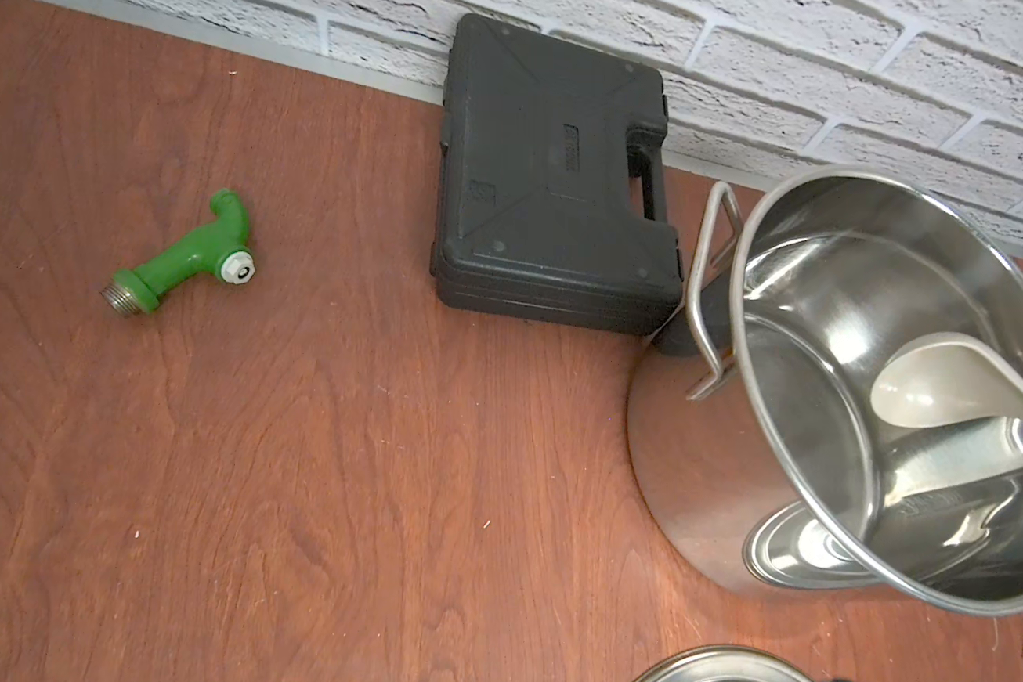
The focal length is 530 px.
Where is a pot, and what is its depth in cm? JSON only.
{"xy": [800, 497], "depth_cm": 25.1}
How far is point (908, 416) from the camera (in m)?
0.38
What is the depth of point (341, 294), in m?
0.39
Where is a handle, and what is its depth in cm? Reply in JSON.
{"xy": [721, 194], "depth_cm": 29.5}
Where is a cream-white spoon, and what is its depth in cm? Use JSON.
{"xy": [946, 380], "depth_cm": 34.5}
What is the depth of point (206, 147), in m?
0.39
